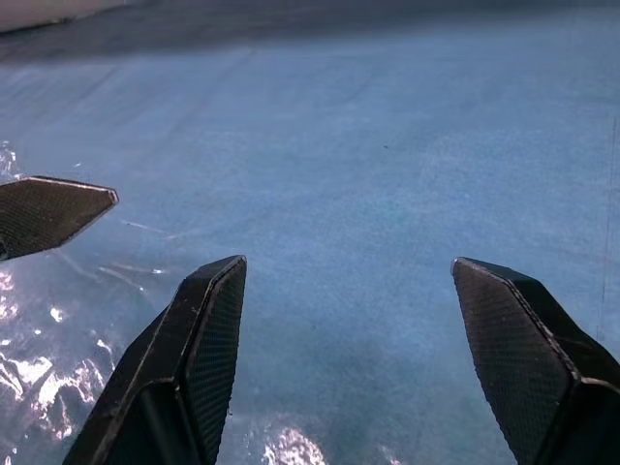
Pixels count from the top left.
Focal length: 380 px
Of pixel column 499, row 266 and pixel column 592, row 236, is the latter farther from the camera?
yes
Work out how far pixel column 173, row 161 is from the camera's viewpoint. Answer in a sentence.
I'd say 274mm.
Quick one: depth of pixel column 85, row 220? Answer in a sentence.
It's about 128mm away.
What's the camera depth reading for pixel column 282, row 349? Tell me briefly.
155mm, roughly.
Pixel column 151, row 105 is how far from the camera? Tell me briefly.
Roughly 351mm.
What's the distance to pixel column 524, row 449 from the camera position? Answer in a sentence.
The depth is 71mm.
